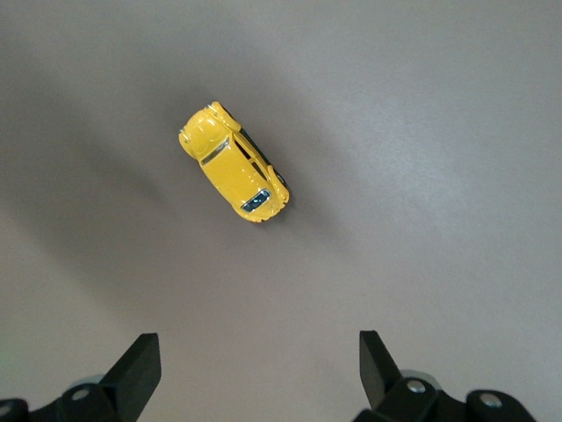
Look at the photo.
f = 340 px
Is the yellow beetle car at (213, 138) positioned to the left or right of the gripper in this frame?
Left
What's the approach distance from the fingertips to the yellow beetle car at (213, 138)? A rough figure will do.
4 inches
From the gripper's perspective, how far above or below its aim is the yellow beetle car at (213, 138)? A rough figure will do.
Up 4 inches
